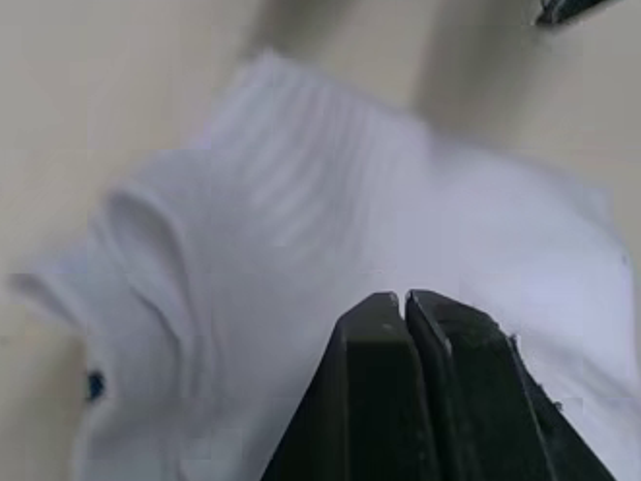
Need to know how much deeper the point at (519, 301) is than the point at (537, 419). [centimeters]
I'd say 6.5 cm.
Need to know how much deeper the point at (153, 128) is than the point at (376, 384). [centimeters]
I'd say 10.1 cm.
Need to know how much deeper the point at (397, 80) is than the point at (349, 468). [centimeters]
I'd say 12.5 cm.
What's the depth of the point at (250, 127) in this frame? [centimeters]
The camera is 14.3 cm from the point at (250, 127).
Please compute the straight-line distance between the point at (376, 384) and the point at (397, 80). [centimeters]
Close to 12.9 cm.
